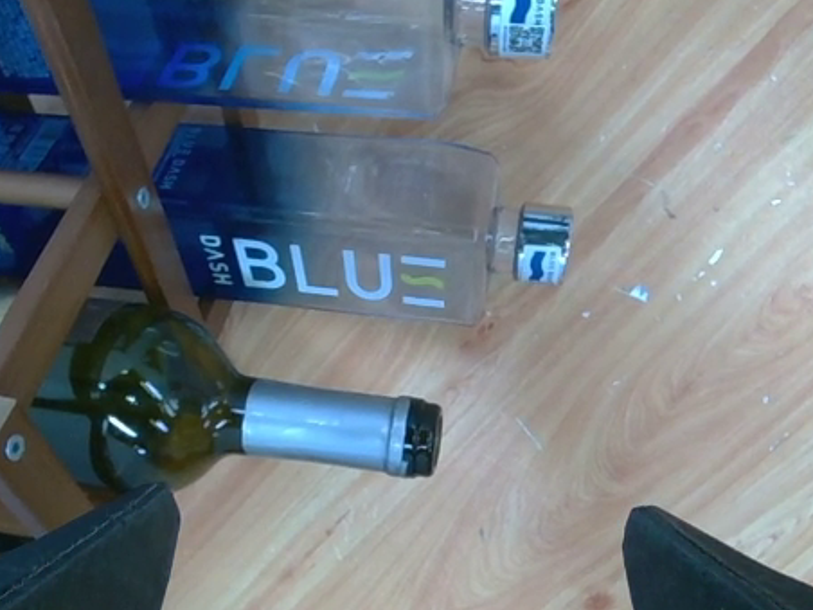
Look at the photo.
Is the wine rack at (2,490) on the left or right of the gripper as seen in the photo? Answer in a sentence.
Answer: In the photo, the wine rack at (2,490) is found to the left of the gripper.
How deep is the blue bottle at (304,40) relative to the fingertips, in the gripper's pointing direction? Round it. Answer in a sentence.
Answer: Along the gripper's pointing direction, the blue bottle at (304,40) lies ahead of the fingertips by 18 centimetres.
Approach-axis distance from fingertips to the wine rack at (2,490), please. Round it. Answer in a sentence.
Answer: Along the gripper's pointing direction, the wine rack at (2,490) lies ahead of the fingertips by 4 centimetres.
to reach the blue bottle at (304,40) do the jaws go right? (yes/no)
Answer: no
